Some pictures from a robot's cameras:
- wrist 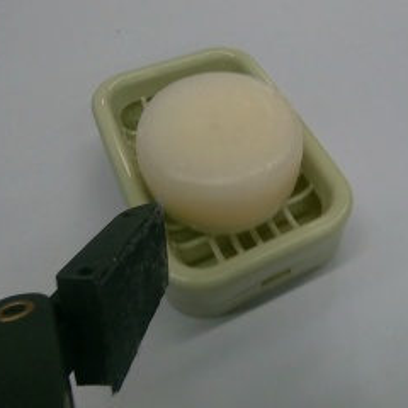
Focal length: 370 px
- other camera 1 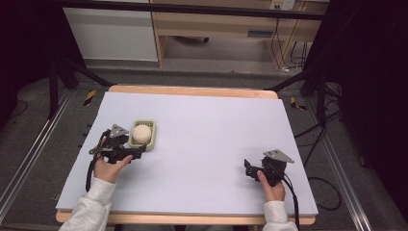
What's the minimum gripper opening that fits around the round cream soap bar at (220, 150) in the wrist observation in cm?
approximately 6.6 cm
